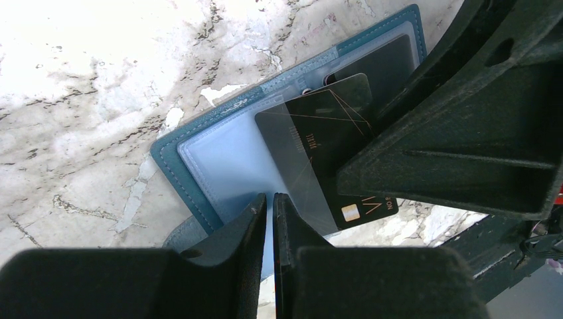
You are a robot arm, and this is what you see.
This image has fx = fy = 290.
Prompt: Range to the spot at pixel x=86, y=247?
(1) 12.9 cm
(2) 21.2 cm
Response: (1)

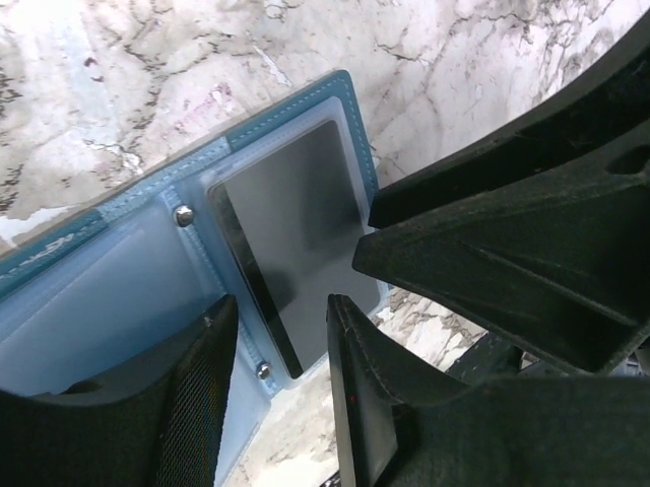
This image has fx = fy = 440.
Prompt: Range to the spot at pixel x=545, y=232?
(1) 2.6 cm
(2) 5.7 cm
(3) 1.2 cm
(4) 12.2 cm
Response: (4)

